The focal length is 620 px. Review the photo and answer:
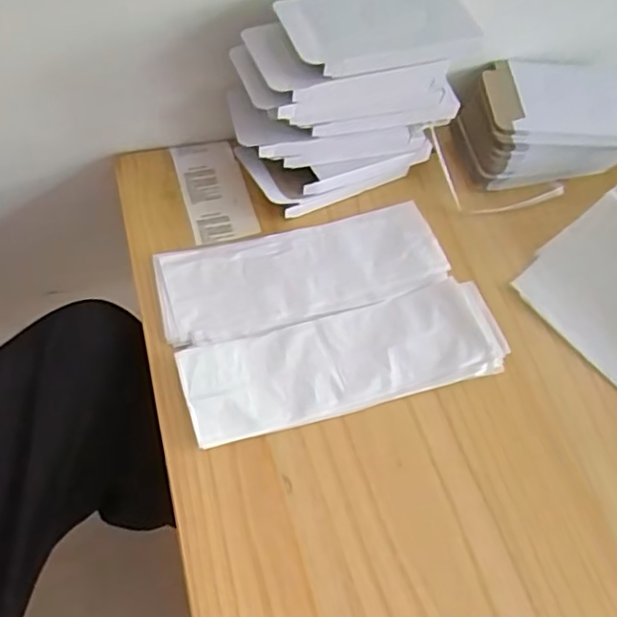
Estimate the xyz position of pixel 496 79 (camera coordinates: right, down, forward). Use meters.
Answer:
(0.180, -0.220, 0.600)

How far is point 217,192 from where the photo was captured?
574mm

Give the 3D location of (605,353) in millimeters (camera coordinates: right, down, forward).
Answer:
(248, 38, 536)

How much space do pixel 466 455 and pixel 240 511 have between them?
6.81 inches

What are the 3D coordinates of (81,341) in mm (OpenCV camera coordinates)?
(-185, 27, 505)

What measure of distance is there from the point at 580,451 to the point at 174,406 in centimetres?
31.2

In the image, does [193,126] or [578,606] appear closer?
[578,606]

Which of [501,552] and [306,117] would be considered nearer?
[501,552]

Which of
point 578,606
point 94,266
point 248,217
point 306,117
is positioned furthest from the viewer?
point 94,266

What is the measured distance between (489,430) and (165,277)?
286 millimetres

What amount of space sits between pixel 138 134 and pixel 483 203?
332mm

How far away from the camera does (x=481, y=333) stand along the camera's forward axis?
0.518 m

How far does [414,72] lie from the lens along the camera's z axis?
49.0 centimetres

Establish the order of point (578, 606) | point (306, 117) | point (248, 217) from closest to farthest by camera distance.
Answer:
point (578, 606), point (306, 117), point (248, 217)

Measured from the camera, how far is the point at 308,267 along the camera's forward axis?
54.3cm

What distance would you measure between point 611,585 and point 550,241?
0.914 ft

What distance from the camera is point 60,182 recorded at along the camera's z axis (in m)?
0.599

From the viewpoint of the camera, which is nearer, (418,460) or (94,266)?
(418,460)

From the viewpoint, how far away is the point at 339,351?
0.506 m

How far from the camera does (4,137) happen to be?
1.783 feet

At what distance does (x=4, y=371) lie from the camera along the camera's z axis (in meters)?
0.477

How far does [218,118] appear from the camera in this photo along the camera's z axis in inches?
22.63

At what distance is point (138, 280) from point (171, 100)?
6.45 inches
